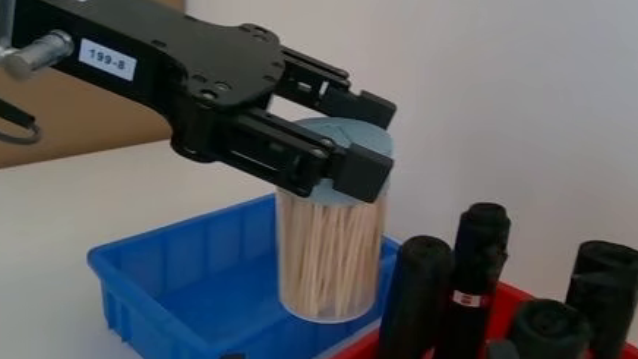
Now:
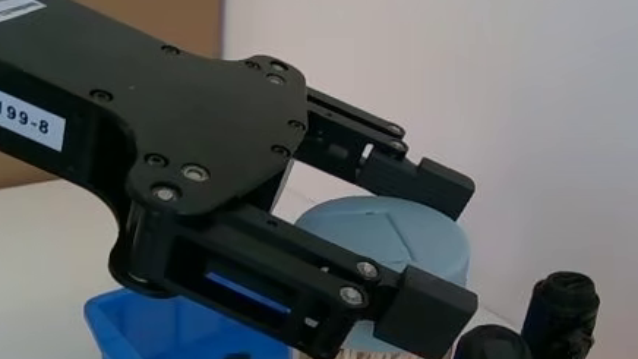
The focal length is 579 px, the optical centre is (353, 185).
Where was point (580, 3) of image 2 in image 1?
out of view
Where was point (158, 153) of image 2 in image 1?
[200, 75]
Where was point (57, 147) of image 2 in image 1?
[130, 78]
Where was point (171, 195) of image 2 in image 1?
[211, 97]
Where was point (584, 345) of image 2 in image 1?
[499, 257]
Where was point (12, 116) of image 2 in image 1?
[100, 59]
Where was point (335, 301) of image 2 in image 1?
[309, 154]
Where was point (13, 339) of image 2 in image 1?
[18, 291]
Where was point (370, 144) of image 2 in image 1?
[326, 81]
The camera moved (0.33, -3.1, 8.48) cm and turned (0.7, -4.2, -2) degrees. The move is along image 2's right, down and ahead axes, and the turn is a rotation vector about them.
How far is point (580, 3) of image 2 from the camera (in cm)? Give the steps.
In image 1: out of view, so can't triangulate
Estimated depth ≈ 46.9 cm
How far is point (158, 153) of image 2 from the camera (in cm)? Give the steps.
In image 1: (200, 75)
Lens distortion: small
Corrected for the turn = (200, 75) rotated by (-0.7, 4.2, 2) degrees = (249, 80)
Disparity in x = 249 − 158 = 91 px
Pixels from centre = 249 − 353 = -104 px
Depth = (focal length × move right − pixels from centre × move ahead) / disparity = (579 × 0.33 − (-104) × 8.48) / 91 = (191.07 − (-881.92)) / 91 = 1072.99 / 91 = 11.8 cm
